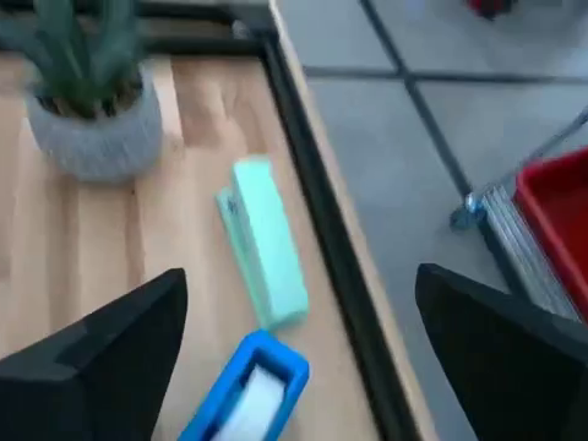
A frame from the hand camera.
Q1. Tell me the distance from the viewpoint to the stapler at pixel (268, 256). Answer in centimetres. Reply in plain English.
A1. The camera is separated from the stapler at pixel (268, 256) by 28.0 centimetres.

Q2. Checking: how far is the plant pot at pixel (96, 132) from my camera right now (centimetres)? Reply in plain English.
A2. Measured from the camera, the plant pot at pixel (96, 132) is 27.5 centimetres away.

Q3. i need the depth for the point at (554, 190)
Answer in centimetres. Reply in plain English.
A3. The range from the camera to the point at (554, 190) is 117.7 centimetres.

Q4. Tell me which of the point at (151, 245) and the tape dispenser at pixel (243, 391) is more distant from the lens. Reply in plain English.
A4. Comparing the point at (151, 245) with the tape dispenser at pixel (243, 391), the object at greater depth is the point at (151, 245).

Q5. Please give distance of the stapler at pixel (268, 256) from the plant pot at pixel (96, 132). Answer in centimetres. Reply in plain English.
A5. The vector from the stapler at pixel (268, 256) to the plant pot at pixel (96, 132) has a length of 15.2 centimetres.

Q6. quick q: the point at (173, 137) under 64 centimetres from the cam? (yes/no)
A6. Yes

